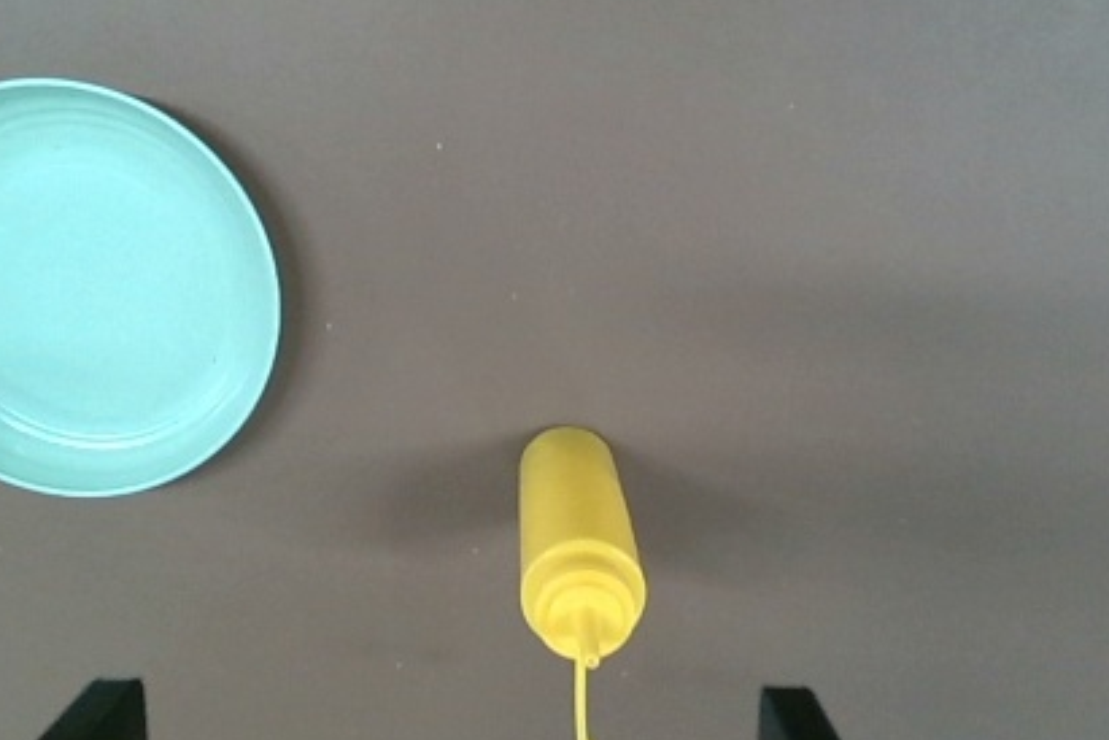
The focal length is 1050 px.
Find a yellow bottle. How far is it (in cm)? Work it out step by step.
Location: (586, 587)
Opposite edges: (522, 603), (643, 603)
Size in the image = 643 - 522 = 121 px
True size ≈ 4.6 cm
Distance from the camera = focal length × true size / size in the image = 1050 × 4.6 / 121 = 39.9 cm
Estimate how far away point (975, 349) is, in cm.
51.3
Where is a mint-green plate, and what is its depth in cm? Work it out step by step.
Location: (66, 271)
Opposite edges: (64, 82), (64, 492)
Size in the image = 492 - 82 = 410 px
True size ≈ 19.6 cm
Distance from the camera = focal length × true size / size in the image = 1050 × 19.6 / 410 = 50.2 cm
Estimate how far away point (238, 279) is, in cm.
49.5
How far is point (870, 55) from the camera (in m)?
0.478
